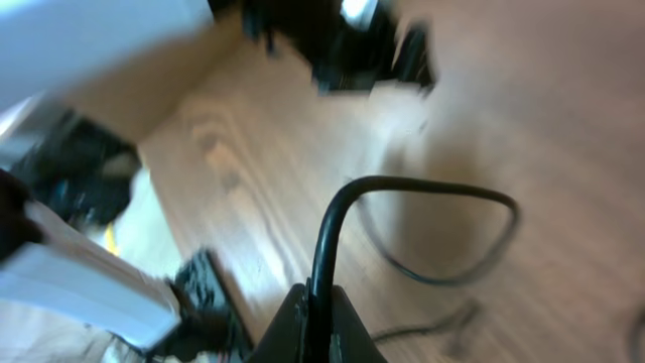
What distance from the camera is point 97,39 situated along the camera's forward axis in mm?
189

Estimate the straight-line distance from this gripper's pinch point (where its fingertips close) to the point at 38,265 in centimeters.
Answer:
23.9

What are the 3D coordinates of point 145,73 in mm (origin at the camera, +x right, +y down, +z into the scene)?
(-383, -238, 715)

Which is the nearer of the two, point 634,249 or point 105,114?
point 634,249

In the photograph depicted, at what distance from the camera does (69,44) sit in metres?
0.182

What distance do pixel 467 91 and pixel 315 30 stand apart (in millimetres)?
303

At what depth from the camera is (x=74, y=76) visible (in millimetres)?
193

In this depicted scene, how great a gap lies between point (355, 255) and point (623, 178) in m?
0.330

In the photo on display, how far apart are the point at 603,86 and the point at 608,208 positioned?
0.161 m

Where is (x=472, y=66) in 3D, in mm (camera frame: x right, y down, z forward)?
(234, -176, 497)

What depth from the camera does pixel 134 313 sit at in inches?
12.32

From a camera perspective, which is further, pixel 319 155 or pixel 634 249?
pixel 319 155

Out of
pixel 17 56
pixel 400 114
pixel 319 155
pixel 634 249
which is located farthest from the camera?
pixel 319 155

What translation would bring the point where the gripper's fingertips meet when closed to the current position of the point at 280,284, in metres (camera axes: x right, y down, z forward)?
(-0.059, 0.126, 0.410)

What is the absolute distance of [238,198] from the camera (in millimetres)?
605

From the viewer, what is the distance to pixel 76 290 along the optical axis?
25.8 centimetres

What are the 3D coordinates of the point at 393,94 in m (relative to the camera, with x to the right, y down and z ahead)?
(0.123, -0.143, 0.540)

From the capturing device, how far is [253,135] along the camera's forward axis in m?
0.645

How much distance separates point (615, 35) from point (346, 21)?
15.37 inches

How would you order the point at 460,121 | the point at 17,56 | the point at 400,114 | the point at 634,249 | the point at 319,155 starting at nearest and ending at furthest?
the point at 17,56, the point at 634,249, the point at 460,121, the point at 400,114, the point at 319,155

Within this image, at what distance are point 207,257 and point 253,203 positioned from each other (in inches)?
4.80

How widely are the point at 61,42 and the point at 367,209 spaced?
1.290 ft

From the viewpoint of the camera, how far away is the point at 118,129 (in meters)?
0.763

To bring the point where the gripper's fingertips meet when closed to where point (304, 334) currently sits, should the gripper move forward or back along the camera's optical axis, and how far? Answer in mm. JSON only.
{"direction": "back", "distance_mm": 23}

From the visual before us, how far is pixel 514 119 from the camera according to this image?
1.450 feet

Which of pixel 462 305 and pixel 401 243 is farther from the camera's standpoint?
pixel 401 243

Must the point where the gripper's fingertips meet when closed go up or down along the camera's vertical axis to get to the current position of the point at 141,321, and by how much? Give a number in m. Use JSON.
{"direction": "down", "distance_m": 0.105}
